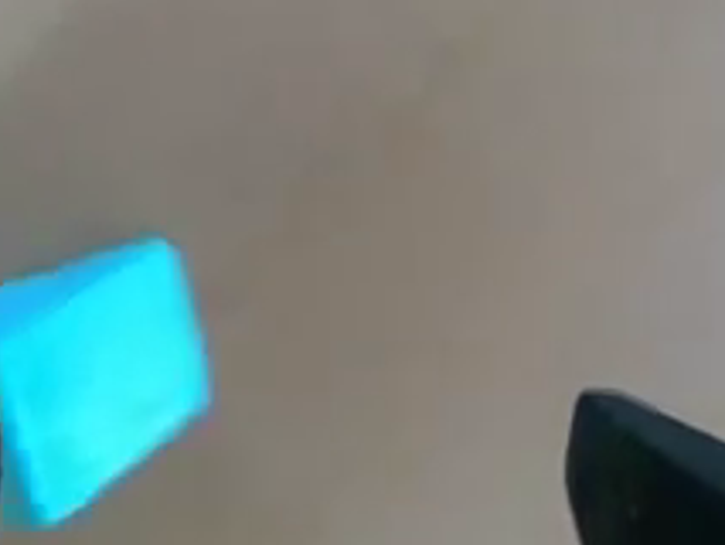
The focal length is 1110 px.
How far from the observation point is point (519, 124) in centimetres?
18.5

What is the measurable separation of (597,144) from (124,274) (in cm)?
8.3

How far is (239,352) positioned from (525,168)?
0.183 ft

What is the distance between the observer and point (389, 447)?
7.65 inches

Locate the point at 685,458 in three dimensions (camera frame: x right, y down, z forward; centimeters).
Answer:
(2.5, 1.5, 9.3)

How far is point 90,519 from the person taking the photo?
7.11 inches

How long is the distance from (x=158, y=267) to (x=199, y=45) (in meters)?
0.034

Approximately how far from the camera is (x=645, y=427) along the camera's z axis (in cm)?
10.0

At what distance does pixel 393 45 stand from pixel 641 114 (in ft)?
0.148

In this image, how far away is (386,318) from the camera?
0.615ft

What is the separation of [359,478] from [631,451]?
0.103 m

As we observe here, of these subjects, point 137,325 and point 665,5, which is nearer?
point 137,325

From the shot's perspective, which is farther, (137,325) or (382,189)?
(382,189)

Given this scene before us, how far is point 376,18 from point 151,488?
3.34 inches

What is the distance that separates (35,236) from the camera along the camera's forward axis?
0.542ft

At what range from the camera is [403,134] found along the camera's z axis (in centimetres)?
17.9

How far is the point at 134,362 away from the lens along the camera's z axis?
6.22 inches

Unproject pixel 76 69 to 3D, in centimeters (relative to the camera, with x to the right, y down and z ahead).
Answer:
(-4.3, -3.0, 16.0)

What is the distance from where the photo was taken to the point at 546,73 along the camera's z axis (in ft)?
0.605

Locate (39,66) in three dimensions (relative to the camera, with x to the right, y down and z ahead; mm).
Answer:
(-48, -31, 158)
